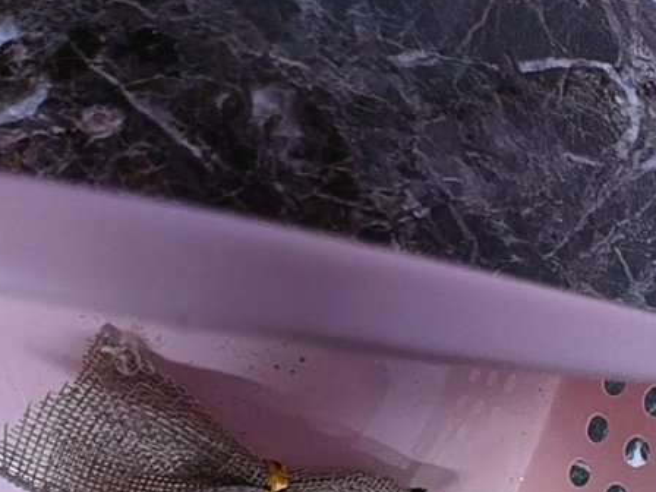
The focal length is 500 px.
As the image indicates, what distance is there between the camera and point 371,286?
0.118 meters

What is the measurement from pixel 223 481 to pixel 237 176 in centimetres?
6.8

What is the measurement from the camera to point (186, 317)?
104 millimetres

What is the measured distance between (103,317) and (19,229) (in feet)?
0.086

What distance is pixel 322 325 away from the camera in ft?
0.377

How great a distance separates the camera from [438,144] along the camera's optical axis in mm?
120

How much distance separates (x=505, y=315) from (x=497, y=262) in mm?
15

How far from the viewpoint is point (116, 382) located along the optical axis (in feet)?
0.324

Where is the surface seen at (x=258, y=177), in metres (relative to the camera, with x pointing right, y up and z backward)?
(-0.015, 0.015, -0.107)

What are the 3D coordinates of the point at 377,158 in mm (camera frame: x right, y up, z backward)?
(11, 20, -115)

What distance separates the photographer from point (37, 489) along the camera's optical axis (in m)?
0.092

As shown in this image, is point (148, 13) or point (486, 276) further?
point (486, 276)

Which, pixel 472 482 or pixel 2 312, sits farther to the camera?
pixel 472 482

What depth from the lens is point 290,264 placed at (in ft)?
0.363

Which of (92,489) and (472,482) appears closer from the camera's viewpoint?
(92,489)

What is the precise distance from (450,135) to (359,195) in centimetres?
2.9

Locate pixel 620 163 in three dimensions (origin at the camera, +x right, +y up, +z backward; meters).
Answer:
(0.095, 0.027, -0.143)

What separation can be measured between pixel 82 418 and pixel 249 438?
40mm

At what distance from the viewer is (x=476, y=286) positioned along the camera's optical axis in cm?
12.9

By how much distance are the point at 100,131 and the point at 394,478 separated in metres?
0.116

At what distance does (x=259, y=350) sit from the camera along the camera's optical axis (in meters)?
0.111

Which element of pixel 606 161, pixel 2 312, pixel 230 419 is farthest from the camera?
pixel 606 161

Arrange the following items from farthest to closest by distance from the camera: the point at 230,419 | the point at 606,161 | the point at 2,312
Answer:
1. the point at 606,161
2. the point at 230,419
3. the point at 2,312
